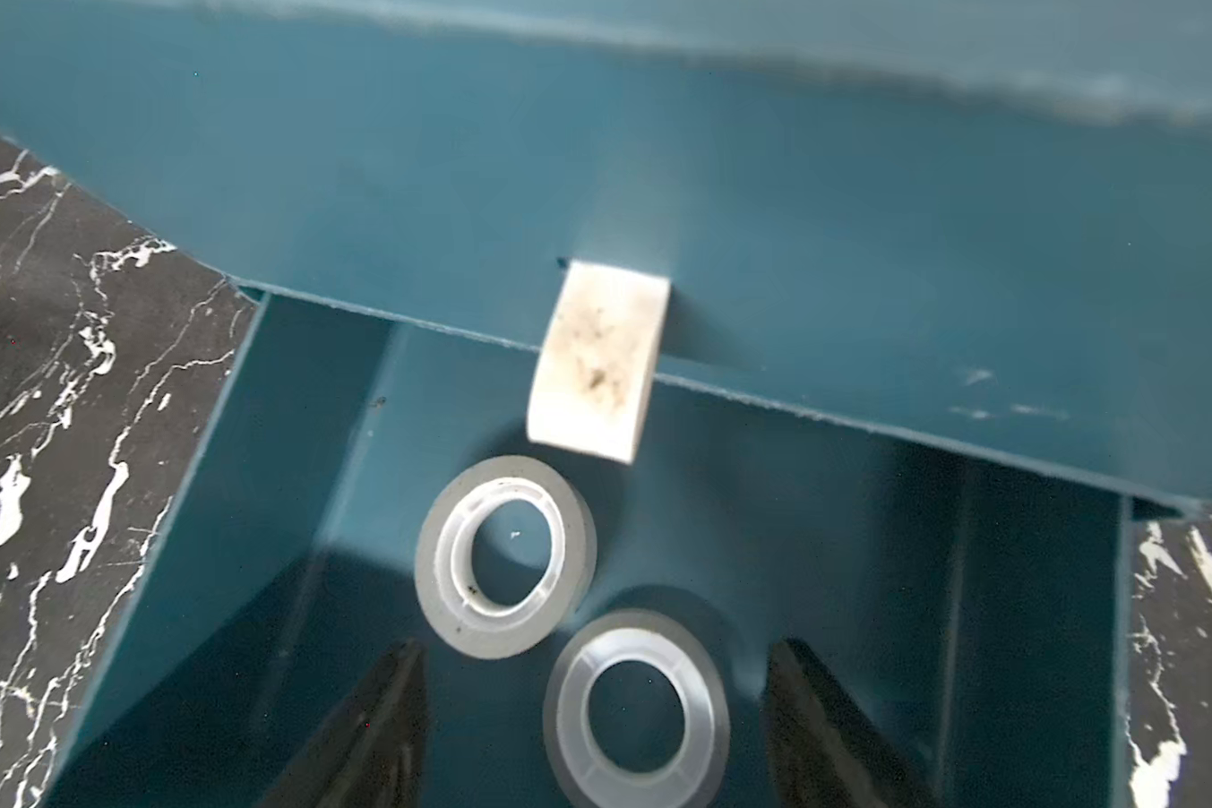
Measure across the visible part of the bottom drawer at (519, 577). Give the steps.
True size ≈ 19.3 cm
Edge pixels: (145, 577), (1127, 577)
Apparent size = 1127 - 145 = 982 px
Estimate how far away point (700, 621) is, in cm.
16.6
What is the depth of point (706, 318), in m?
0.08
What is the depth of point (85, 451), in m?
0.29
